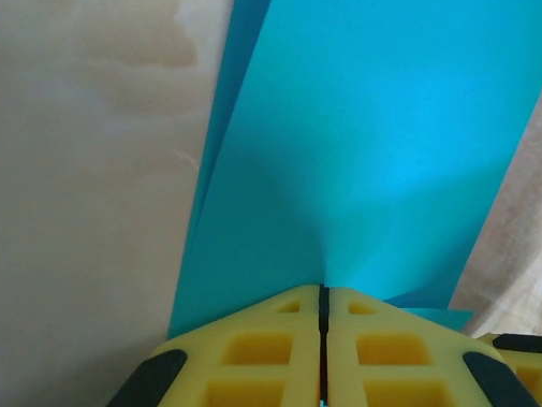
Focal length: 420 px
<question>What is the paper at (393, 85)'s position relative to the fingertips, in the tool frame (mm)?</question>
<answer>14 millimeters right, 46 millimeters up and 17 millimeters forward.</answer>
